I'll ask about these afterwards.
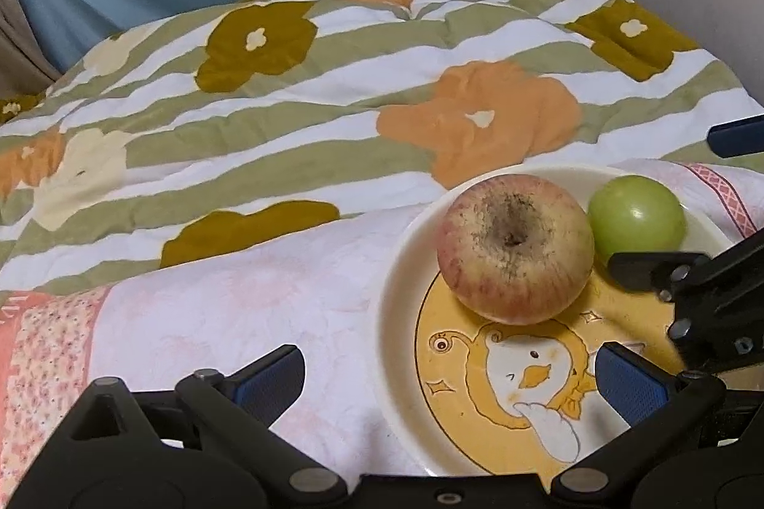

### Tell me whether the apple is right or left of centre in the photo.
Right

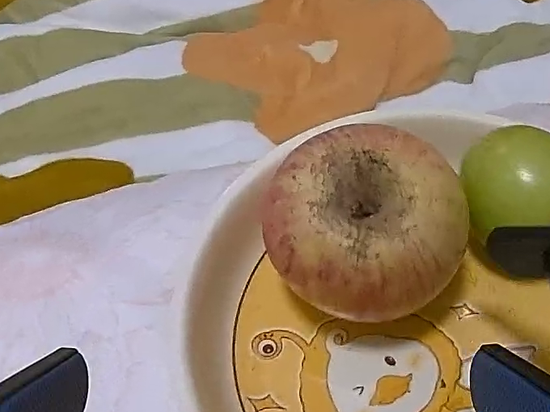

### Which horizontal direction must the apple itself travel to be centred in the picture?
Left

